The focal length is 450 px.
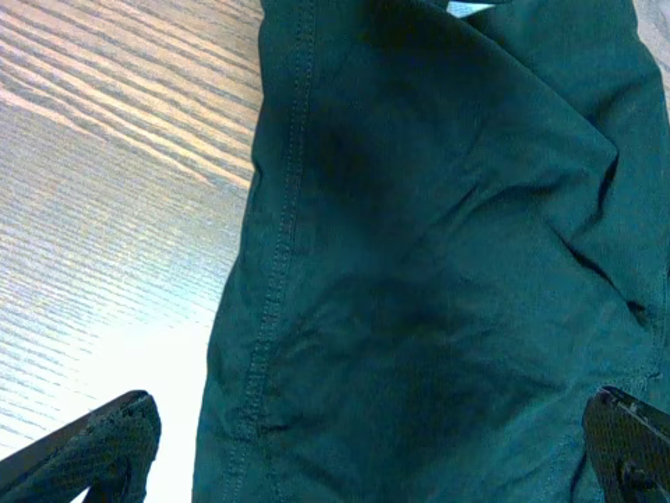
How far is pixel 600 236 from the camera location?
28.9 cm

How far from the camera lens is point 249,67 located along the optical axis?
284 mm

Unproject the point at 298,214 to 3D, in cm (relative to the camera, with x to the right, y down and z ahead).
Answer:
(-2.2, -2.3, 28.2)

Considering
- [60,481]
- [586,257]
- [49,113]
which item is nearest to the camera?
[60,481]

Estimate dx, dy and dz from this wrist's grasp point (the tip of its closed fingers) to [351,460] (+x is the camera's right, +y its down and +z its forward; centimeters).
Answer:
(0.3, 9.5, 18.5)

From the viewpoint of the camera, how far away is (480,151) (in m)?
0.289

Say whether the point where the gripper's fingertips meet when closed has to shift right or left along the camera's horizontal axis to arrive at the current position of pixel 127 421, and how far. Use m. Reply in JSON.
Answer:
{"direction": "left", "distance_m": 0.046}

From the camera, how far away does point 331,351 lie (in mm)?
283

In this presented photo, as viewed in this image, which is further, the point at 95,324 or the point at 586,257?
the point at 586,257

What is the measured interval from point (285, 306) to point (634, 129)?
264 millimetres

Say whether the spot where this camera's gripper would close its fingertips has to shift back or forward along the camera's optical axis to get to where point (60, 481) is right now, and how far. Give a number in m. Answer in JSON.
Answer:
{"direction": "back", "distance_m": 0.025}

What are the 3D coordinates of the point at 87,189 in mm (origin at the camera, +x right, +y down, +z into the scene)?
(-143, -36, 275)

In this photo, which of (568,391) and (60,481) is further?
(568,391)

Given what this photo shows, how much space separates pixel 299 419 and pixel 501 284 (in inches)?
6.06

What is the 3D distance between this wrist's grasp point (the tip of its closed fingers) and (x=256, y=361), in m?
0.196

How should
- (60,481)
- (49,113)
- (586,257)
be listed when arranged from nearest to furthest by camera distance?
(60,481) → (49,113) → (586,257)

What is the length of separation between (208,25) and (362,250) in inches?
6.53

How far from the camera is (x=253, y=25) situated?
0.284m

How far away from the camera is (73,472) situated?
7.2 centimetres

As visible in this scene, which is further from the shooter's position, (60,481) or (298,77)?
(298,77)

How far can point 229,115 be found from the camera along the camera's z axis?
28.2 cm

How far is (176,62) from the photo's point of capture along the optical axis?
0.280m

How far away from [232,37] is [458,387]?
0.260 m

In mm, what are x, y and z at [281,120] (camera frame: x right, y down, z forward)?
(-32, -80, 281)

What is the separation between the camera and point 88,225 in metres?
0.274

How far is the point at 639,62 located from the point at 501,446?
0.911 feet

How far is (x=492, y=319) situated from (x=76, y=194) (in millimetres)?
263
